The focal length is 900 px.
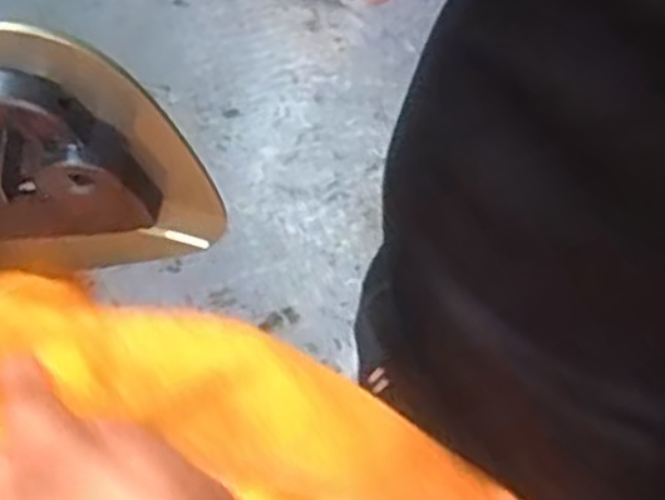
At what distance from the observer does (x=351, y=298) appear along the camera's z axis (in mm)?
1442

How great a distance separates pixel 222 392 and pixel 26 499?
0.094 m

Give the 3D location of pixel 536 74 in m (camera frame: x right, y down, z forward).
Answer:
(0.069, -0.061, 0.318)

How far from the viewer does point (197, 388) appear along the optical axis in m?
0.384

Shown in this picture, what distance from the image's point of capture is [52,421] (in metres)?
0.339

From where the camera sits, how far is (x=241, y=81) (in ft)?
5.077

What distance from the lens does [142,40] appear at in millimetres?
1537

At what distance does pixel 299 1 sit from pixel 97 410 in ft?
4.460

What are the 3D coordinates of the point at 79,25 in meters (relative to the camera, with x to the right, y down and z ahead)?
(-0.454, -0.401, 1.539)

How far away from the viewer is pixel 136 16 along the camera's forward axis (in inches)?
61.13

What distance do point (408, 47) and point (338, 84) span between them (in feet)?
0.532

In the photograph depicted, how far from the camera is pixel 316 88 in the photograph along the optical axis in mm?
1576

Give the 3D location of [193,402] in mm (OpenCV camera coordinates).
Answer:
(-59, 63, 384)

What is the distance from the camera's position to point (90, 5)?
5.107 ft

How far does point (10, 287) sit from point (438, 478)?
22.2 cm

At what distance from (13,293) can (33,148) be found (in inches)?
4.65

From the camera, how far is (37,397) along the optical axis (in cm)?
34.7
